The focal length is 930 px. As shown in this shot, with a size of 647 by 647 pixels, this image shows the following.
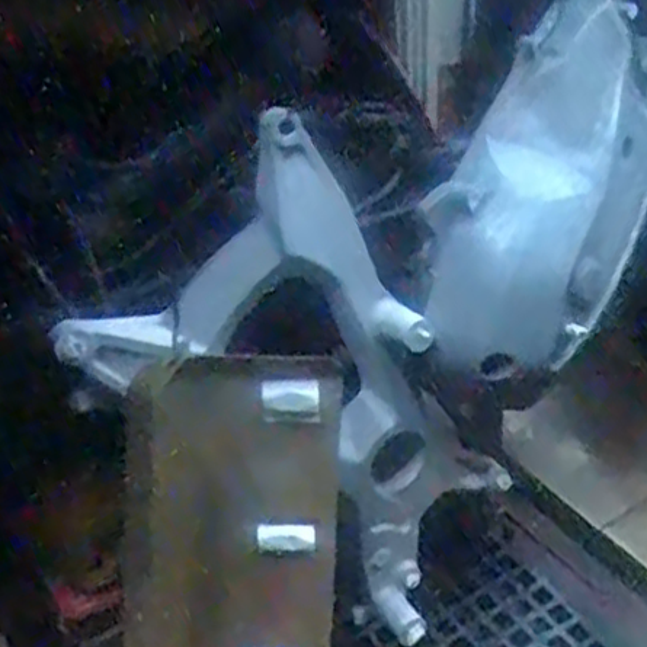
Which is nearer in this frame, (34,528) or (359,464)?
(34,528)

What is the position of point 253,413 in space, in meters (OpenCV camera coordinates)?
(-0.044, 0.056, 0.588)

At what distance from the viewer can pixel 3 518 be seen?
588mm

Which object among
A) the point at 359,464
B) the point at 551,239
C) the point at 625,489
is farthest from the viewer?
the point at 625,489

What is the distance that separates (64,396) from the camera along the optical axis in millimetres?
608

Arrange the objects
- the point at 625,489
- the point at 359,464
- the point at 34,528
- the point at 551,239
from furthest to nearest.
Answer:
the point at 625,489 → the point at 359,464 → the point at 551,239 → the point at 34,528

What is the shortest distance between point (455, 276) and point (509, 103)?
0.136m

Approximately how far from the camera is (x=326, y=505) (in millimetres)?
644

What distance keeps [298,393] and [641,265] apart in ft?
1.979

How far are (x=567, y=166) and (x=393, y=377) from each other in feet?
0.672

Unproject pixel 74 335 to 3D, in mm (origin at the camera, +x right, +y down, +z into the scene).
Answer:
(-153, 7, 576)

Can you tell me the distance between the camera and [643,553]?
3.059 feet

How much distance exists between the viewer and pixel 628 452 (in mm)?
1069

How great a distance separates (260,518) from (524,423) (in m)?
0.550

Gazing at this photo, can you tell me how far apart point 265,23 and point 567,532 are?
59.8cm

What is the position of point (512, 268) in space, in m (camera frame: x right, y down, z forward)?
(0.136, -0.040, 0.662)

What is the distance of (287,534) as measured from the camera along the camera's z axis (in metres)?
0.600

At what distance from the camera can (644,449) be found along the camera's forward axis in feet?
3.519

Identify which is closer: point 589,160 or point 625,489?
point 589,160

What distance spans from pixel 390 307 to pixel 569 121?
0.628 ft

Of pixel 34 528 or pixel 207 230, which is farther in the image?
pixel 207 230

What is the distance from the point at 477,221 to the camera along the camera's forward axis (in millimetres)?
647

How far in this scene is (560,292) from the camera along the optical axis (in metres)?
0.663
